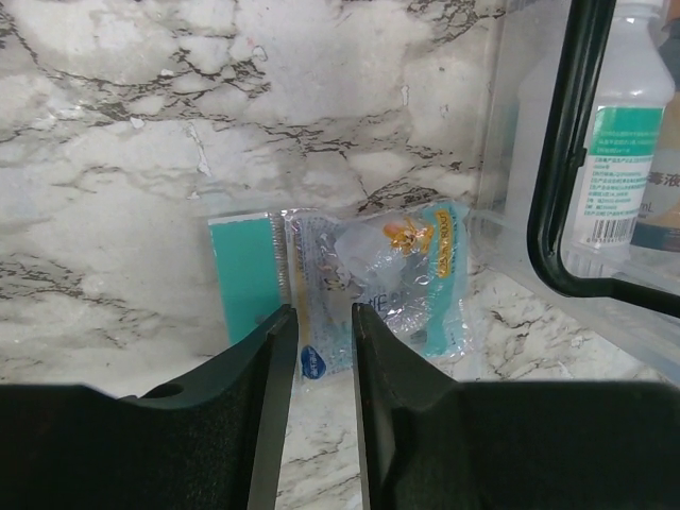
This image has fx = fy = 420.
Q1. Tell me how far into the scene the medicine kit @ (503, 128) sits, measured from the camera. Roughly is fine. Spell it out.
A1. Six inches.

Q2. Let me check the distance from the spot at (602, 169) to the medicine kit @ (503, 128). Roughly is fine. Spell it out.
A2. Two inches.

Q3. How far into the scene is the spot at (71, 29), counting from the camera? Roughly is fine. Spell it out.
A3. Five inches.

